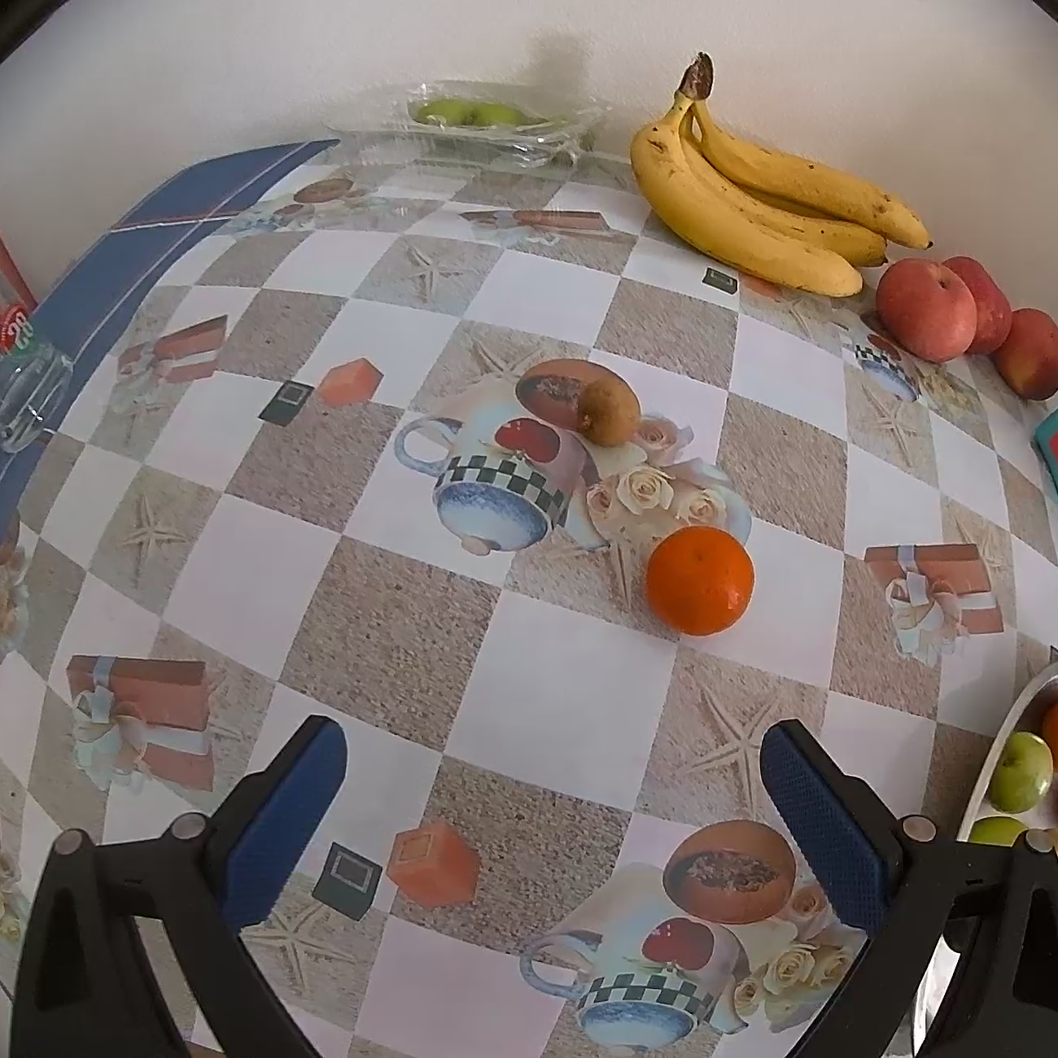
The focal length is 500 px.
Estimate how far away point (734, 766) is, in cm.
15.9
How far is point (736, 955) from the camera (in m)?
0.13
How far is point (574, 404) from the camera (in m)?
0.21
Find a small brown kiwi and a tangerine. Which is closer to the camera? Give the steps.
Small brown kiwi: pixel (605, 405), depth ≈ 18.0 cm
Tangerine: pixel (701, 570), depth ≈ 15.1 cm
Compare the depths: 15.1 < 18.0
Closer: tangerine
